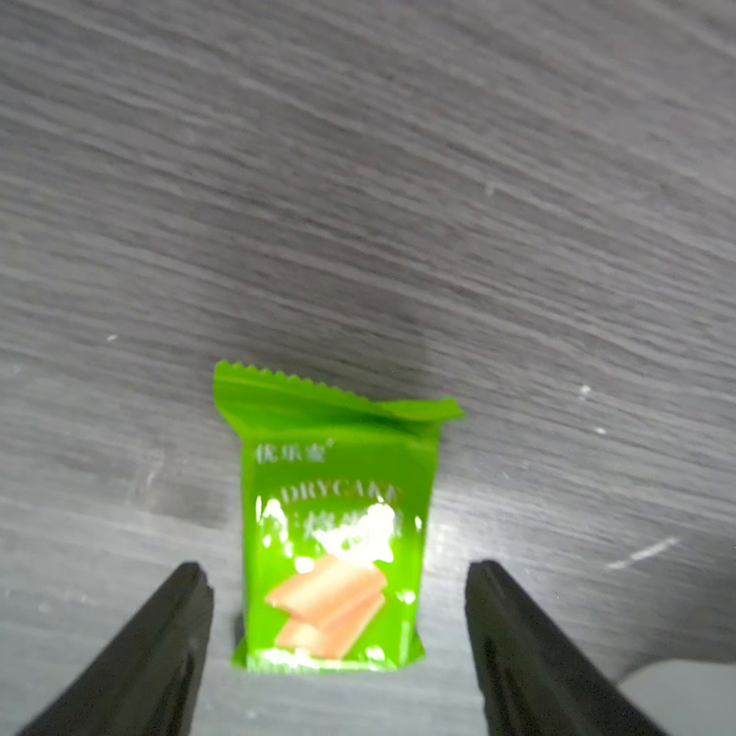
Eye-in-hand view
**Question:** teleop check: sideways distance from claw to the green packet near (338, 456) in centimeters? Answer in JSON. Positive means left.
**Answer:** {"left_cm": -0.3}

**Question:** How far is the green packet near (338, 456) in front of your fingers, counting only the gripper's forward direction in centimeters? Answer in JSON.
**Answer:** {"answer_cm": 0.8}

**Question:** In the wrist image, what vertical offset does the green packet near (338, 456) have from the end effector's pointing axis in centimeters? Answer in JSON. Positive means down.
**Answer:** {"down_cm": -3.0}

